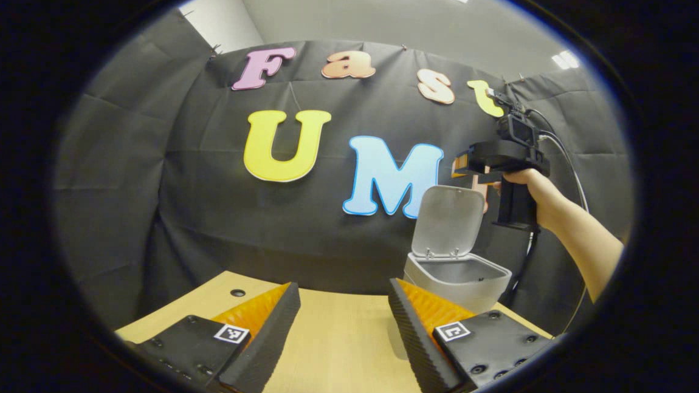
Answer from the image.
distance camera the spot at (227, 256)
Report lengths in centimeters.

I'd say 68.1 centimeters.

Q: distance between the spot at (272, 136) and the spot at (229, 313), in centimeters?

~75.8 centimeters

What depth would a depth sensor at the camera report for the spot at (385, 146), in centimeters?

Estimated at 74.3 centimeters.

